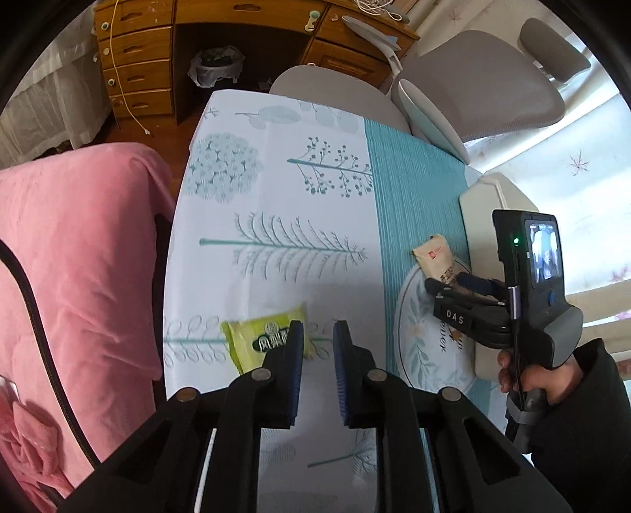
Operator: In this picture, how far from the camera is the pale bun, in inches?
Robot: not found
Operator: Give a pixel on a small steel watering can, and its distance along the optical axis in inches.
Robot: not in this picture
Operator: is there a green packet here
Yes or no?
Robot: yes
